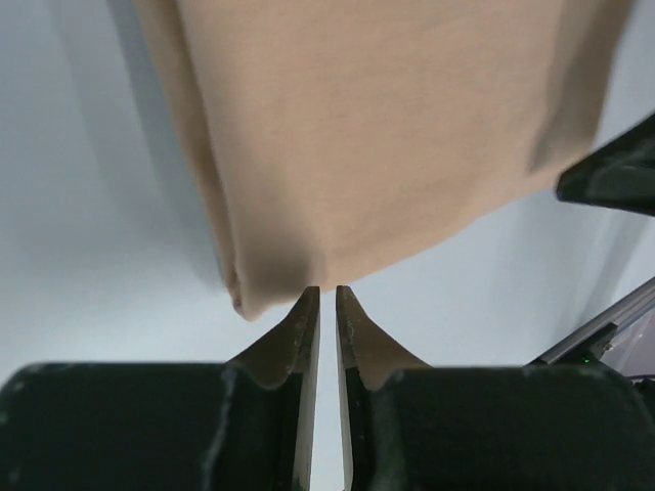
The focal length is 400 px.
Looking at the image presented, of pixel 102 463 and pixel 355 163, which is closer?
pixel 102 463

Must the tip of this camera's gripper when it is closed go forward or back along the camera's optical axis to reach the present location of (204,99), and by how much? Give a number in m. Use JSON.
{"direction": "back", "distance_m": 0.036}

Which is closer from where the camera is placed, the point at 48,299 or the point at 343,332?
the point at 343,332

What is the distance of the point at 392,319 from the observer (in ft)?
0.84

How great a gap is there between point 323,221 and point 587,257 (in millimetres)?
363

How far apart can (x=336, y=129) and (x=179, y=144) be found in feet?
0.18

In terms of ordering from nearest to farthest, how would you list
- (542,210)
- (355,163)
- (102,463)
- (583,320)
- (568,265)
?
(102,463) < (355,163) < (542,210) < (568,265) < (583,320)

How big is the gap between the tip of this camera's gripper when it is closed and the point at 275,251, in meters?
0.03

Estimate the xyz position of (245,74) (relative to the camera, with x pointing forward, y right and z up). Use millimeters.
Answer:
(112, -24, 49)

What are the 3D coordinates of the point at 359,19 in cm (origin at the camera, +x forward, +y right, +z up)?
(12.7, 0.9, 7.3)

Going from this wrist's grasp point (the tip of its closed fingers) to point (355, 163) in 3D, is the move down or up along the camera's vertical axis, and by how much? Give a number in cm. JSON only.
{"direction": "up", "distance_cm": 5.1}

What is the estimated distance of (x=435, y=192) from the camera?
0.619ft

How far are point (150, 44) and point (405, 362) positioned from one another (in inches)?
4.13

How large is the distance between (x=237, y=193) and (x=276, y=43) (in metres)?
0.05

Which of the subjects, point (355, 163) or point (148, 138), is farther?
point (355, 163)

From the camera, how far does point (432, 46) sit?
15.0 cm

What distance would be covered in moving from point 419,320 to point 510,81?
0.16 meters

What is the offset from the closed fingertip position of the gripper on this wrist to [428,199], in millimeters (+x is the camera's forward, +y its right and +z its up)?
(39, 48, 41)

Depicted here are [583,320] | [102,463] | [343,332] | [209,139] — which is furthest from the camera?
[583,320]

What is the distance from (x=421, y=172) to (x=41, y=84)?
138 mm

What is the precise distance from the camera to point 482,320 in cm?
33.5

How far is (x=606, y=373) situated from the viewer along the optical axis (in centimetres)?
3.5

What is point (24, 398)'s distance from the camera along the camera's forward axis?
0.108ft

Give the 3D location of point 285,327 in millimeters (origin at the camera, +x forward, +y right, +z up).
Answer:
(102, -12, -20)

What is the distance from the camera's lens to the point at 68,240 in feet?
0.42

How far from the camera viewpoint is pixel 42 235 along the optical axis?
12.3 centimetres

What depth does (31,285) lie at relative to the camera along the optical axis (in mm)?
128
